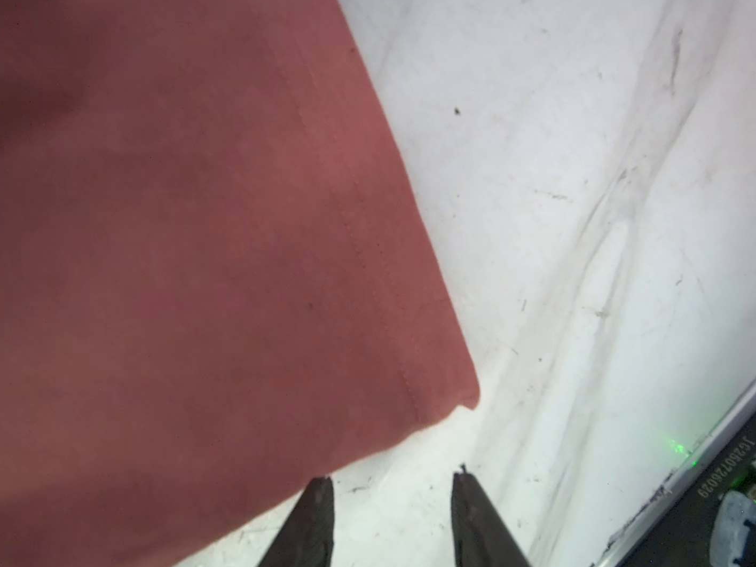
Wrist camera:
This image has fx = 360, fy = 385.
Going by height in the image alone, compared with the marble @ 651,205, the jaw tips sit lower.
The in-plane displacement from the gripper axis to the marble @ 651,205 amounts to 9.9 centimetres right and 5.4 centimetres up.
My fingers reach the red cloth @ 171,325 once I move 6.1 centimetres left, 3.6 centimetres up and 2.2 centimetres forward.
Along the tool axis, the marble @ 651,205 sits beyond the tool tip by 7.5 centimetres.
